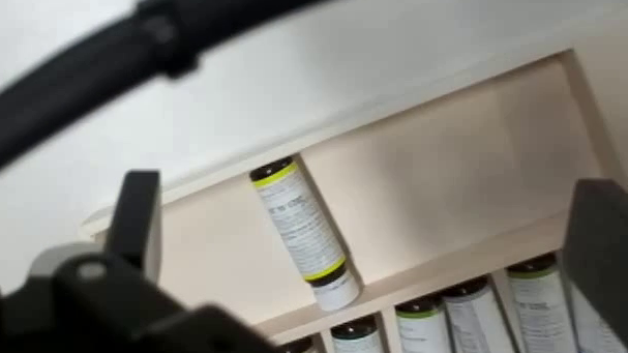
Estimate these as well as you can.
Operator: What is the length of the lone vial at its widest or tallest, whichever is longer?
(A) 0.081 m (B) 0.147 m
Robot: A
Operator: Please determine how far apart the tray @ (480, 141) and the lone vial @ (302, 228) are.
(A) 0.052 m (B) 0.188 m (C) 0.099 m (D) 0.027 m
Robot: C
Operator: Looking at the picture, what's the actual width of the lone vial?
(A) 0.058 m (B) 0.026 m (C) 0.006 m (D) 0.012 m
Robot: B
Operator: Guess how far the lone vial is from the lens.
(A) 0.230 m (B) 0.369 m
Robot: B
